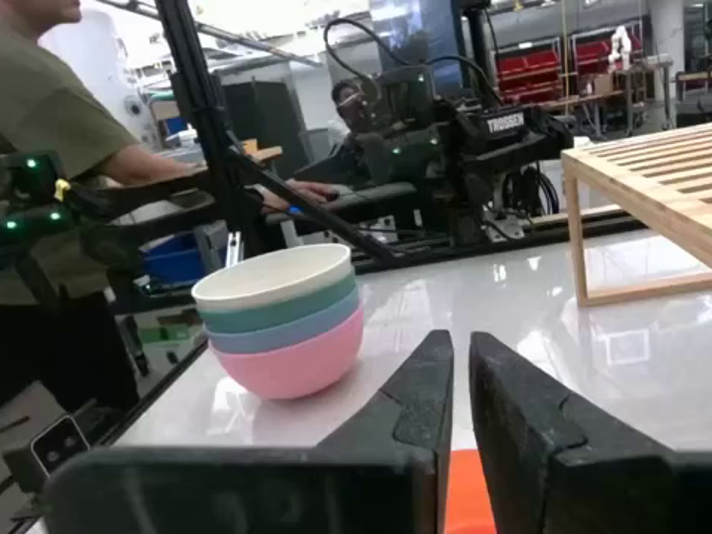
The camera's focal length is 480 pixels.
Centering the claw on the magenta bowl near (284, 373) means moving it 12.5 centimeters left and 17.5 centimeters down.
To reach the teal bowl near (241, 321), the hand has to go left.
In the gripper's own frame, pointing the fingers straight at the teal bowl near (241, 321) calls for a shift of 15.5 centimeters left and 12.3 centimeters down.
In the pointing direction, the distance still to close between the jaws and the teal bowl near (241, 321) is 25.9 centimeters.
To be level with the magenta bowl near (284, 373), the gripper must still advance 26.3 centimeters.
